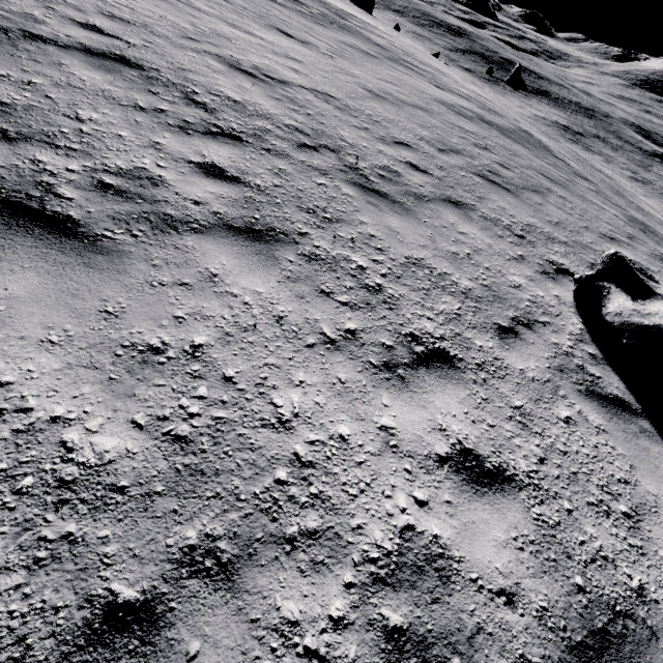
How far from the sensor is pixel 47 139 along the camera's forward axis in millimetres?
3266

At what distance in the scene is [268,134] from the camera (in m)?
5.14

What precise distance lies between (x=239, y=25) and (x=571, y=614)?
12959 mm

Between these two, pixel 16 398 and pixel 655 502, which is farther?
pixel 655 502

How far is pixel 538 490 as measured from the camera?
259cm

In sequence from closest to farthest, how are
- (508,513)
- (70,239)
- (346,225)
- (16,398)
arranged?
(16,398) → (508,513) → (70,239) → (346,225)

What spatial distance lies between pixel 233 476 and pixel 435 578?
1.32 metres

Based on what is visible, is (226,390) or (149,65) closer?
(226,390)

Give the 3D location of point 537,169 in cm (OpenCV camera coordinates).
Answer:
(646, -509, 1041)

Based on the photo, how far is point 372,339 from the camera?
308 centimetres

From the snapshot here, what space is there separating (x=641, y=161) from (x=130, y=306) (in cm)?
9427

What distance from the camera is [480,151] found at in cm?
904

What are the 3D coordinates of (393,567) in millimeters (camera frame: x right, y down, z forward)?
(353, 1351, 1900)

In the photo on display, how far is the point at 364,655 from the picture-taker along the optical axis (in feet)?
5.31

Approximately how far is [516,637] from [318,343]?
7.27 feet

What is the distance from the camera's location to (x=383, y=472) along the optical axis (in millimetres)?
2250

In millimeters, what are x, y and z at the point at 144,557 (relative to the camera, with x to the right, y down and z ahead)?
(-888, 1075, 1574)

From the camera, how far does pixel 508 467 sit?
2.63 meters

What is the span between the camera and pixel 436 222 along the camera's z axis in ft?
17.2

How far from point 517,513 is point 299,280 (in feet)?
8.54

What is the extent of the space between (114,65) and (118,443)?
5.69 m

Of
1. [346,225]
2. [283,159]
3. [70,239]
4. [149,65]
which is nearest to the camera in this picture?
[70,239]

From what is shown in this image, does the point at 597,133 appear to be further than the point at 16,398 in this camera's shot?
Yes
